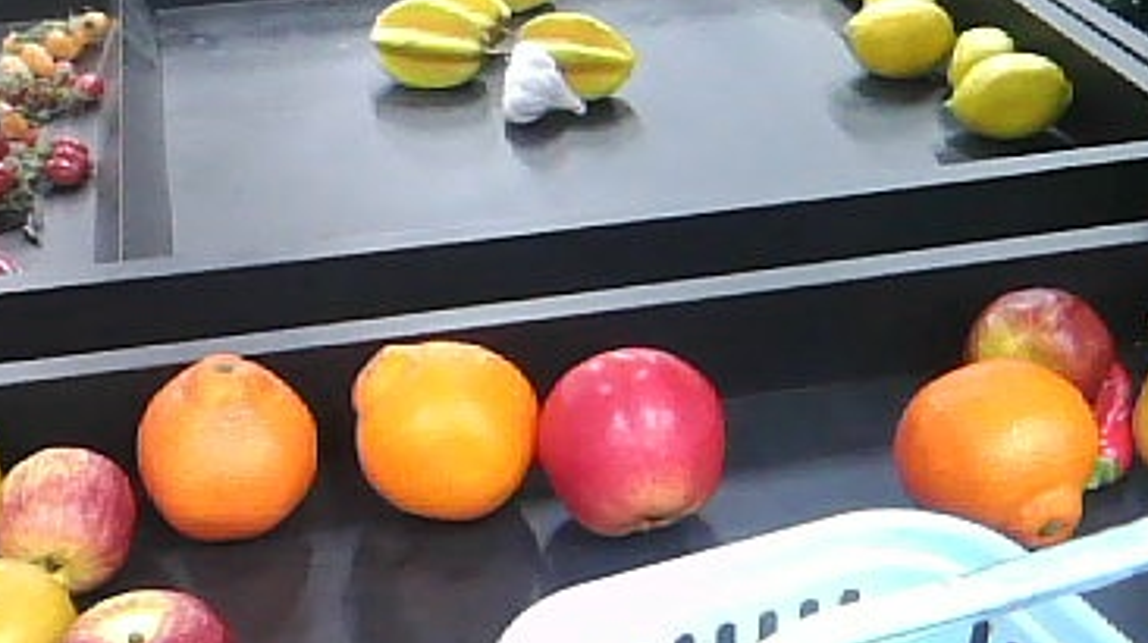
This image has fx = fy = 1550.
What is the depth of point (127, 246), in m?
1.019
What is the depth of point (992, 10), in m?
1.265
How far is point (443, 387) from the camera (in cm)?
77.1
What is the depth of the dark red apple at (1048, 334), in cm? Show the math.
True size ≈ 7.3 cm
Endpoints: (981, 313), (1116, 356)
Size in the image = √((1116 - 981)² + (356 - 313)²) = 142 px
Distance = focal length × true size / size in the image = 1550 × 7.3 / 142 = 79.7 cm
